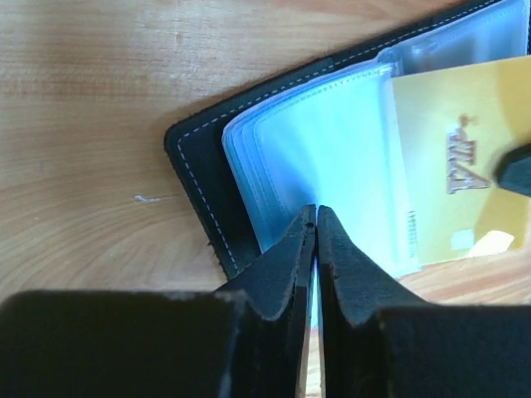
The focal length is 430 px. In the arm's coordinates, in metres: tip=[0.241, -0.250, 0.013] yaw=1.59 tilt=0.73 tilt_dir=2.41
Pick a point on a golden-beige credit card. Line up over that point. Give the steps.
Golden-beige credit card: at (466, 106)
Where the gripper would land: (301, 204)
Error right in the image: about 0.051 m
Error up in the image: about 0.036 m
Image right, in the arm's axes = (cos(yaw), sin(yaw)) = (cos(1.59), sin(1.59)) = (-0.019, 1.000)
Image up, in the arm's axes = (-sin(yaw), cos(yaw)) = (-1.000, -0.019)
Move = error right * image right + error up * image up = 0.051 * (-0.019, 1.000) + 0.036 * (-1.000, -0.019) = (-0.037, 0.050) m
Goal = tip + move = (0.241, -0.250) + (-0.037, 0.050) = (0.204, -0.200) m
Length of the move = sqrt((-0.037)^2 + 0.050^2) = 0.062 m
Already lined up (within 0.02 m)? 0.062 >= 0.02, so no
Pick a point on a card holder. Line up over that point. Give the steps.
Card holder: at (472, 34)
Where the gripper would land: (301, 204)
Error right in the image: about 0.071 m
Error up in the image: about 0.058 m
Image right, in the arm's axes = (cos(yaw), sin(yaw)) = (cos(1.59), sin(1.59)) = (-0.019, 1.000)
Image up, in the arm's axes = (-sin(yaw), cos(yaw)) = (-1.000, -0.019)
Move = error right * image right + error up * image up = 0.071 * (-0.019, 1.000) + 0.058 * (-1.000, -0.019) = (-0.059, 0.070) m
Goal = tip + move = (0.241, -0.250) + (-0.059, 0.070) = (0.182, -0.180) m
Length of the move = sqrt((-0.059)^2 + 0.070^2) = 0.092 m
Already lined up (within 0.02 m)? 0.092 >= 0.02, so no
